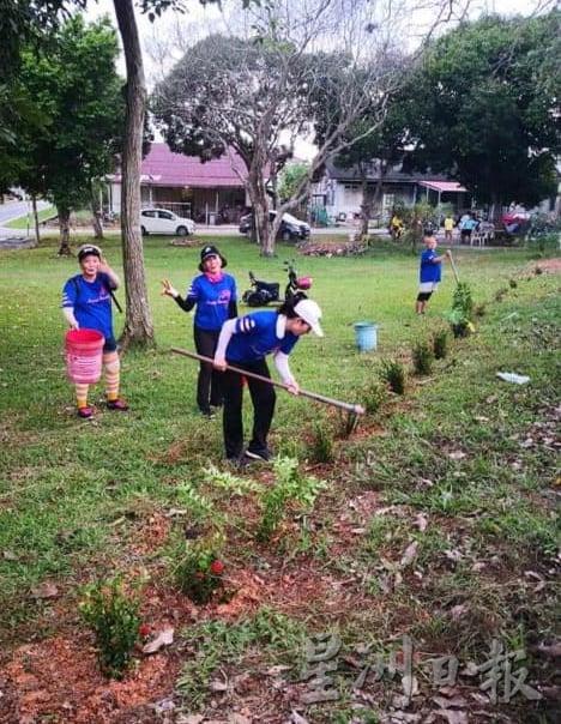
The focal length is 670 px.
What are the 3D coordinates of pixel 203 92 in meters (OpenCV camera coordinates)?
(-3.04, -10.57, 26.20)

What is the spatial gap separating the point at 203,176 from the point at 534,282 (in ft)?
111

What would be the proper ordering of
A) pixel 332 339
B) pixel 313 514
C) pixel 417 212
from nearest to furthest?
pixel 313 514, pixel 332 339, pixel 417 212

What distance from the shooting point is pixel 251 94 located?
82.9ft

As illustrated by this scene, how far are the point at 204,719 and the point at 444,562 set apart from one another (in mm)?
1582

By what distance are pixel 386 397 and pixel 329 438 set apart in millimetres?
1441

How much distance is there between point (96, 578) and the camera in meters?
3.61

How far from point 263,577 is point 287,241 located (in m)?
30.6

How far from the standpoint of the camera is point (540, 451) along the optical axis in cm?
488

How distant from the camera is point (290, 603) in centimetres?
336

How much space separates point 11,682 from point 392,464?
2.86 meters

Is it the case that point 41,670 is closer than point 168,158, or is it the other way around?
point 41,670

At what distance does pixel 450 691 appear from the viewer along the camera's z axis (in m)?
2.79

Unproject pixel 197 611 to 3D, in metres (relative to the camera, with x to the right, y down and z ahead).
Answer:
(-0.41, 1.23, 3.29)

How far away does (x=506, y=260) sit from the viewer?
2323 centimetres

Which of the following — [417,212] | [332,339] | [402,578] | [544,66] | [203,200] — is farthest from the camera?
[203,200]

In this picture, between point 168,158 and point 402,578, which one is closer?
point 402,578

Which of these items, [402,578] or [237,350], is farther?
[237,350]

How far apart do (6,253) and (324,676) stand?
27.0 m

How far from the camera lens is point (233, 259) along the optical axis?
83.2 ft

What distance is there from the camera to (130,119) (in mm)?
8281

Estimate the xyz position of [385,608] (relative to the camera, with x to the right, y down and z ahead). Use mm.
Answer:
(518, 1215, 3293)

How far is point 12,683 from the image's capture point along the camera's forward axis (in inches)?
112
